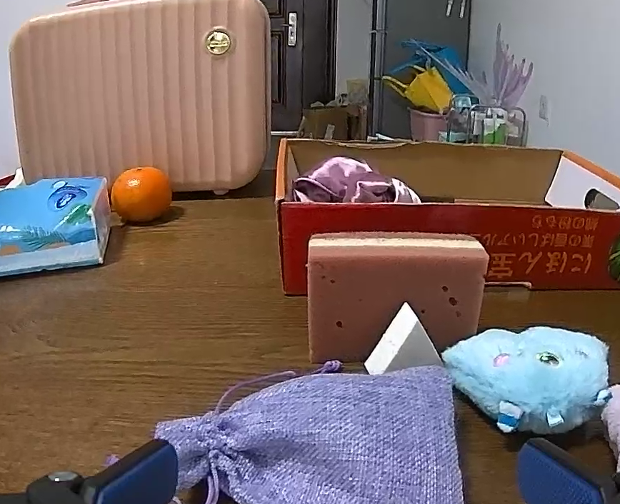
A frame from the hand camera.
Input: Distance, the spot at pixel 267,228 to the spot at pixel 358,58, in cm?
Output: 444.2 centimetres
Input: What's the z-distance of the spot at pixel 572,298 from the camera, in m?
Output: 0.376 metres
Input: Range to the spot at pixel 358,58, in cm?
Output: 457.3 centimetres
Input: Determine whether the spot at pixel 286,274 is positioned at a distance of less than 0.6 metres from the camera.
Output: yes
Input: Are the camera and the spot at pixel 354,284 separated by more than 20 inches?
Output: no
